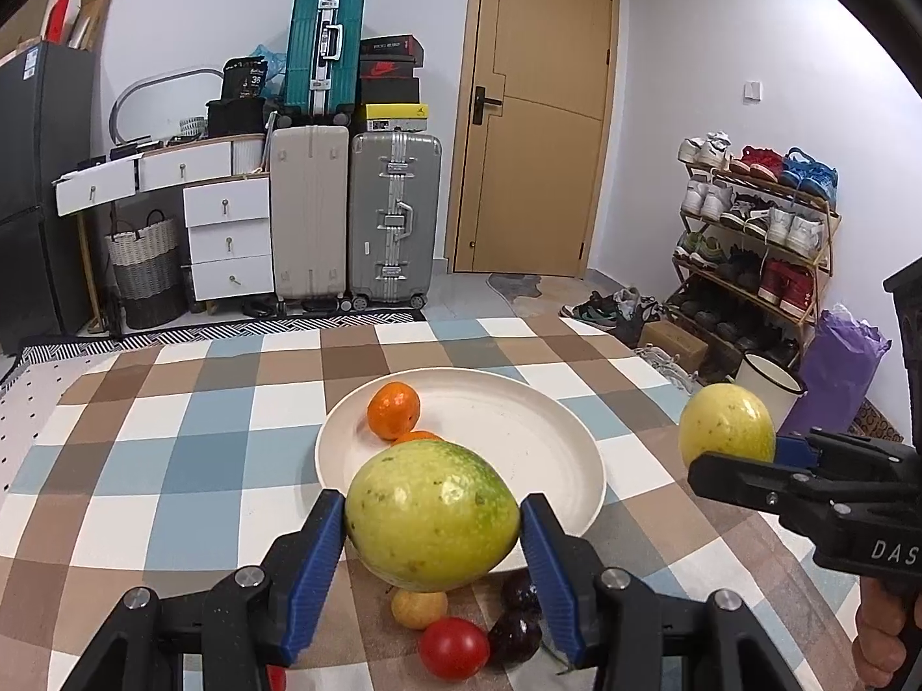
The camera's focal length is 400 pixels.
Q: How broad is the large yellow-green fruit located at (430, 515)? Measure in centimeters. Just the number.
A: 4.6
Q: the white plate or the large yellow-green fruit located at (430, 515) nearer to camera
A: large yellow-green fruit
